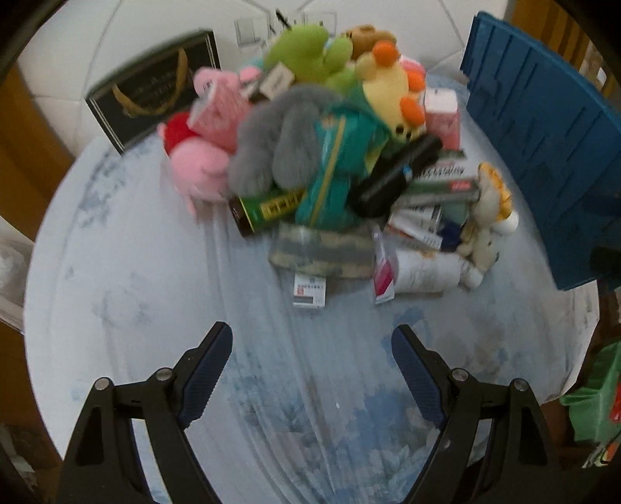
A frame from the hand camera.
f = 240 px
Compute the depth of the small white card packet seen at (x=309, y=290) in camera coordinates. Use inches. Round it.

Looks like 9 in.

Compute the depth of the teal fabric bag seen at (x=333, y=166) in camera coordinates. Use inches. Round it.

Looks like 8 in.

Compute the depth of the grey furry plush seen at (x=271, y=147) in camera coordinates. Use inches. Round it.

Looks like 8 in.

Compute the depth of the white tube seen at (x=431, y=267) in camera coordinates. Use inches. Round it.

Looks like 9 in.

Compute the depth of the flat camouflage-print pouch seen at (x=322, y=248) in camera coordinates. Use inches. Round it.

Looks like 8 in.

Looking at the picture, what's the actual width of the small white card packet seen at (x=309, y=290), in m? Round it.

Just about 0.03 m.

